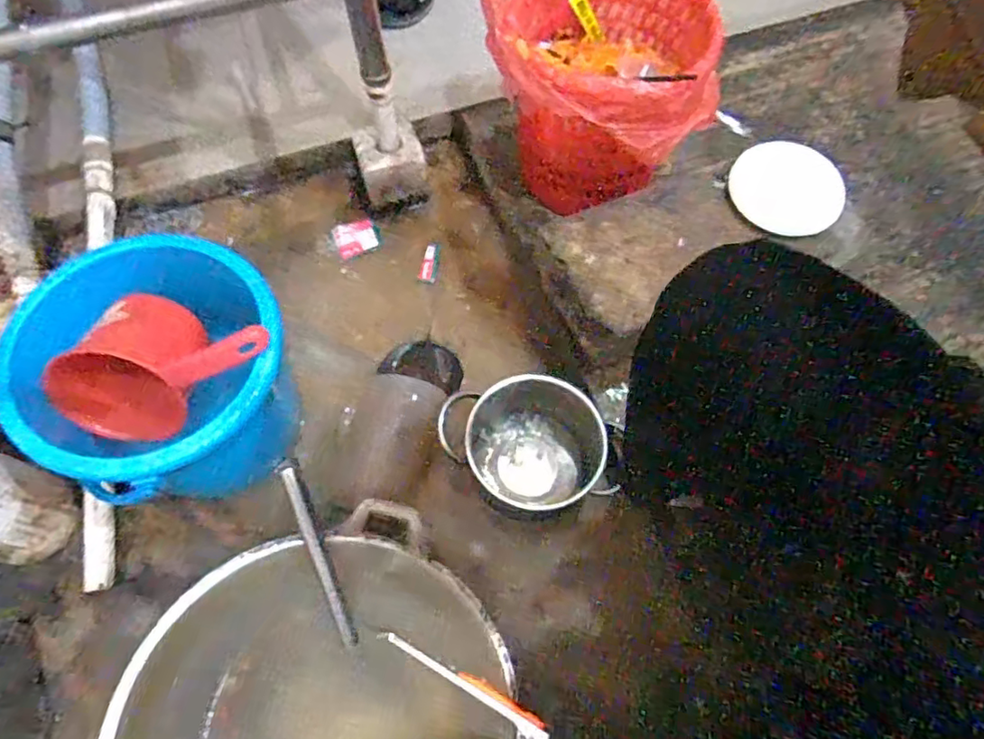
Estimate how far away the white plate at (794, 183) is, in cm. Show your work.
Edge pixels: (727, 189), (846, 189)
Real size ≈ 15.7 cm
Size in the image = 846 - 727 = 119 px
Focal length ≈ 590 px
Distance = focal length * real size / size in the image = 590 * 15.7 / 119 = 77.8 cm
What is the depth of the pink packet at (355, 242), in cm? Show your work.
Edge pixels: (334, 245), (376, 230)
Real size ≈ 7.4 cm
Size in the image = sqrt((376 - 334)^2 + (245 - 230)^2) = 45 px
Distance = focal length * real size / size in the image = 590 * 7.4 / 45 = 97.0 cm
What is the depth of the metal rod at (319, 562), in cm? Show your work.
Edge pixels: (285, 460), (353, 646)
Real size ≈ 22.2 cm
Size in the image = sqrt((353 - 285)^2 + (646 - 460)^2) = 198 px
Distance = focal length * real size / size in the image = 590 * 22.2 / 198 = 66.2 cm
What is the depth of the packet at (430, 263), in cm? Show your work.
Edge pixels: (433, 243), (425, 283)
Real size ≈ 6.6 cm
Size in the image = sqrt((433 - 425)^2 + (283 - 243)^2) = 41 px
Distance = focal length * real size / size in the image = 590 * 6.6 / 41 = 95.0 cm
